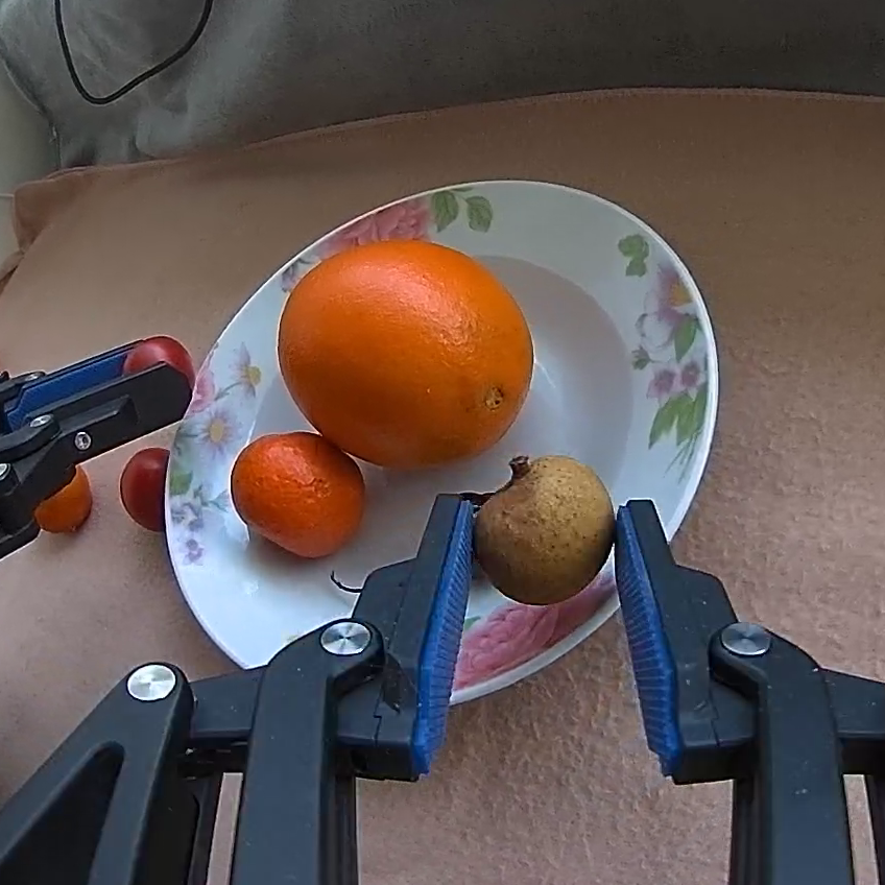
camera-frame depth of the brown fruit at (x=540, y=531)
I'd say 11.3 cm.
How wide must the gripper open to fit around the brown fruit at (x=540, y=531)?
2.5 cm or so.
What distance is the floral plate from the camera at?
Roughly 18.8 cm.
